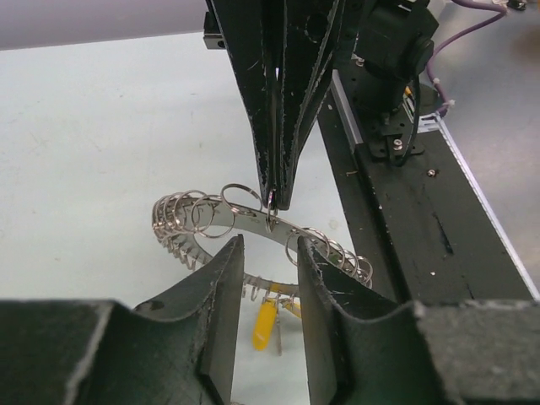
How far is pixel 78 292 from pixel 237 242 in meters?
0.28

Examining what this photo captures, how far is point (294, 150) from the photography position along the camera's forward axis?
147 mm

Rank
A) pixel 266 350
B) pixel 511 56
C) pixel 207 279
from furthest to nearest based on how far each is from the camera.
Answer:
pixel 511 56
pixel 266 350
pixel 207 279

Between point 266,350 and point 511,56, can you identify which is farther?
point 511,56

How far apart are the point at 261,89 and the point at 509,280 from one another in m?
0.34

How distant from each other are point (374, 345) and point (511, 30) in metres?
0.73

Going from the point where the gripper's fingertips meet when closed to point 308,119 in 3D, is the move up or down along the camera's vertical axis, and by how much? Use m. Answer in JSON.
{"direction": "up", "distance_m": 0.058}

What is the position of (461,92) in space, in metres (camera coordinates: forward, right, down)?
(0.488, 0.282, -0.168)

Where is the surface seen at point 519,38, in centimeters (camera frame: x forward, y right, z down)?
(55.6, 41.9, -28.3)

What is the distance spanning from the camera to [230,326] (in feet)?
0.35

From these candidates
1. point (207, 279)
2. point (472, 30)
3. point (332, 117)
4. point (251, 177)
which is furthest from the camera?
point (472, 30)

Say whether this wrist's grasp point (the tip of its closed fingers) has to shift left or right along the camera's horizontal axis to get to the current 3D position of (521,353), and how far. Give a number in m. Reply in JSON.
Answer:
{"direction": "right", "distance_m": 0.026}

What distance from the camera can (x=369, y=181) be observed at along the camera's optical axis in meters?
0.41

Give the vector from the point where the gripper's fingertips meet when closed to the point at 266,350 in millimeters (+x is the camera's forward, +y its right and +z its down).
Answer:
(156, -4, 118)

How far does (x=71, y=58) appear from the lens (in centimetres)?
55.2

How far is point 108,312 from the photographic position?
0.04m

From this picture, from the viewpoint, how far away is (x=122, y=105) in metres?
0.49

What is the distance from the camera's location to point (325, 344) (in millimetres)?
73

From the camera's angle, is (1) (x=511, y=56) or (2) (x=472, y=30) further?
(2) (x=472, y=30)

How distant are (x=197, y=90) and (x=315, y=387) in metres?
0.48

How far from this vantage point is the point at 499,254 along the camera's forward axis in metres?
0.35

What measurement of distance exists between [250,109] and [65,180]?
37.5cm

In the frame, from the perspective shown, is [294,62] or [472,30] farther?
[472,30]

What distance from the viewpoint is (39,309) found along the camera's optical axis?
0.04m

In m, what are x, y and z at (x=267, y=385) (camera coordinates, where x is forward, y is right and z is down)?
(0.290, -0.004, 0.159)

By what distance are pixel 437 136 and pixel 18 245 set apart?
52.9 cm

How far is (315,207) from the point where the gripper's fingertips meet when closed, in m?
0.24
